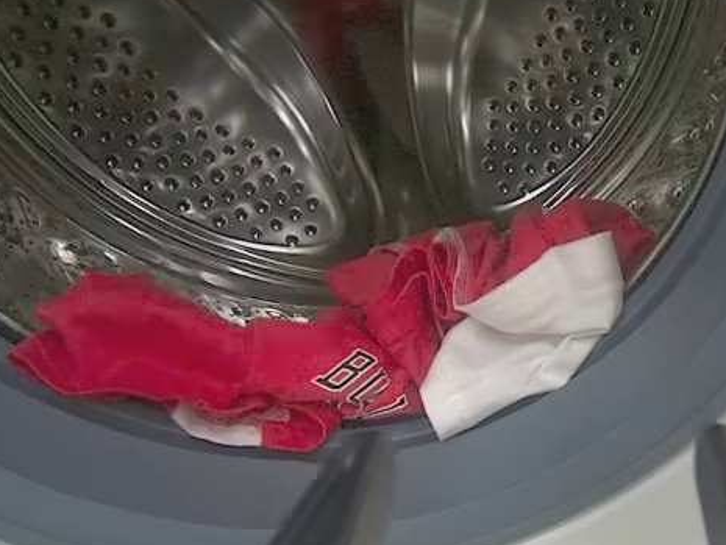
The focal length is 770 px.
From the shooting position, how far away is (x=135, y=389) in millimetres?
293

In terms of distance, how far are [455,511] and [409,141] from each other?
28.5 centimetres

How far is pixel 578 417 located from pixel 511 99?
26.5 centimetres

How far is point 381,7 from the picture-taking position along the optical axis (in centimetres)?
44.4

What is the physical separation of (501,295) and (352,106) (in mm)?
220

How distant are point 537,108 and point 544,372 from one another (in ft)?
0.765

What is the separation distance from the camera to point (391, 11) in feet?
1.463

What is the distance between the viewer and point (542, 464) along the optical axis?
24.9 centimetres

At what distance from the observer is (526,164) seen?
483 millimetres

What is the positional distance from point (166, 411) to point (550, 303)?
150mm

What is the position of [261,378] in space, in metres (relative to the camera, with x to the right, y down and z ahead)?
(-0.037, 0.041, 0.300)

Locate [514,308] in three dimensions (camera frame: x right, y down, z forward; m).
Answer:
(0.059, 0.014, 0.293)

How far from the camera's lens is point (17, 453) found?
25.0 centimetres

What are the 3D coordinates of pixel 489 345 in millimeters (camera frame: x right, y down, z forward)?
(50, 29, 297)

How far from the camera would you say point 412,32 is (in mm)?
451

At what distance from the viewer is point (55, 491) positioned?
0.803ft

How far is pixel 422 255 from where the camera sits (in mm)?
311
